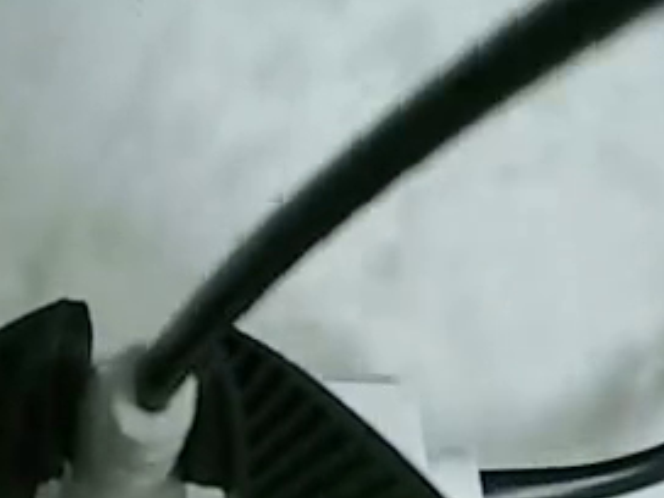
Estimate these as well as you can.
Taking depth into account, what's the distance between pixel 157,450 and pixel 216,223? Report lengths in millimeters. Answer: The estimated distance from pixel 216,223 to pixel 157,450 is 62 mm.
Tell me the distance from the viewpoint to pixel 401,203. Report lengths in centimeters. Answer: Seen from the camera, pixel 401,203 lies at a depth of 18.1 cm.
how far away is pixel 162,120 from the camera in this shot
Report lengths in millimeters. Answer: Pixel 162,120 appears at a camera distance of 180 mm.
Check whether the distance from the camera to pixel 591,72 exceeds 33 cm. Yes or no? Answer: no
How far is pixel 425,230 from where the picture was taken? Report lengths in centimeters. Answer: The distance between the lens and pixel 425,230 is 18.0 cm.
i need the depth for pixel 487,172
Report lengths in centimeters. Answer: Along the camera's viewing axis, pixel 487,172 is 18.5 cm out.
